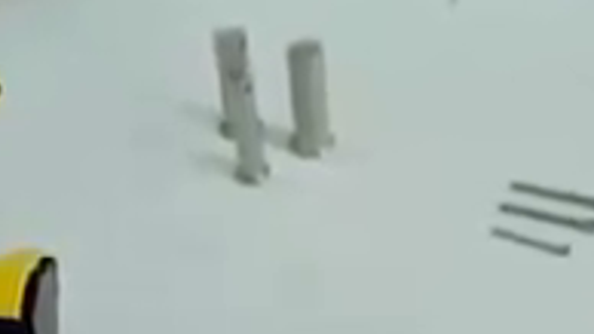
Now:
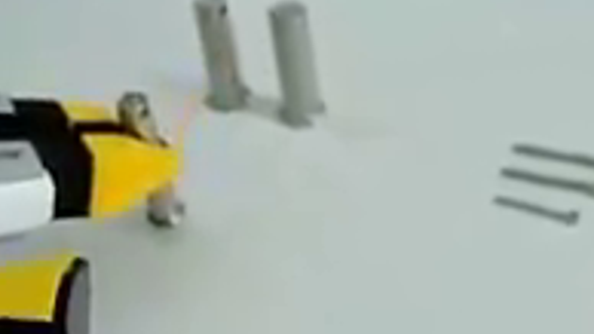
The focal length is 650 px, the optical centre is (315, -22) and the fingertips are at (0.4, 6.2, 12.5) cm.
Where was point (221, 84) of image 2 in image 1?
[235, 114]
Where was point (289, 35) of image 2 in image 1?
[305, 72]
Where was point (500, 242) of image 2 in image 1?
[497, 273]
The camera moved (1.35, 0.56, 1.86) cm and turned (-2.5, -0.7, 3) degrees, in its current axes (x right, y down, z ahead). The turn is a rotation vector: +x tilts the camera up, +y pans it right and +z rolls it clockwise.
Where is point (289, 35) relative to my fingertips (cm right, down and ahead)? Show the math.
Same point in image 1: (305, 72)
Lens distortion: small
With the camera's turn undone = (305, 72) rotated by (2.5, 0.7, -3) degrees = (317, 43)
Disparity in x = 317 - 289 = 28 px
Pixels from centre = 317 - 315 = 2 px
Depth = (focal length · move right - pixels from centre · move ahead) / disparity = (650 · 1.35 - 2 · 1.86) / 28 = (877.5 - 3.72) / 28 = 873.78 / 28 = 31.2 cm
Right of the camera = (x - centre x) · depth / focal length = (289 - 315) · 31.2 / 650 = -1.2 cm
Down from the camera = (y - centre y) · depth / focal length = (35 - (-22)) · 31.2 / 650 = 2.7 cm
From the fingertips = (right, down, depth) - fingertips = (-1.2, 2.7, 31.2) - (0.4, 6.2, 12.5) = (-1.6, -3.5, 18.7) cm
Between the fingers? no
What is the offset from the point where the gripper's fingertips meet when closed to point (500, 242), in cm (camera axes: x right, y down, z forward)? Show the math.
Same point in image 1: (497, 273)
Lens distortion: too large to triangulate
Depth ≈ 24.5 cm
Right of the camera ≈ 7.6 cm
Down from the camera ≈ 10.9 cm
From the fingertips = (right, down, depth) - fingertips = (7.6, 10.9, 24.5) - (0.4, 6.2, 12.5) = (7.2, 4.7, 12.0) cm
Between the fingers? no
